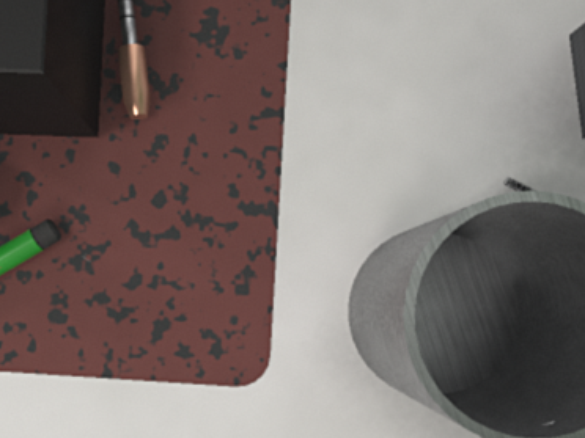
<question>need distance the plug near (131, 57) to the mug near (516, 332)
Answer in centimetres. Tell me briefly.</question>
<answer>My estimate is 19.2cm.</answer>
<question>Report the depth value at the mug near (516, 332). Answer in centimetres. Tell me briefly.</question>
<answer>Looks like 25.9cm.</answer>
<question>How far is the surface at (132, 46) from where the picture was taken? Answer in centimetres. Tell me briefly.</question>
<answer>Roughly 25.2cm from the viewpoint.</answer>
<question>Checking: how far is the surface at (47, 413) from my camera right now? Answer in centimetres. Tell me briefly.</question>
<answer>It's roughly 24.1cm from the lens.</answer>
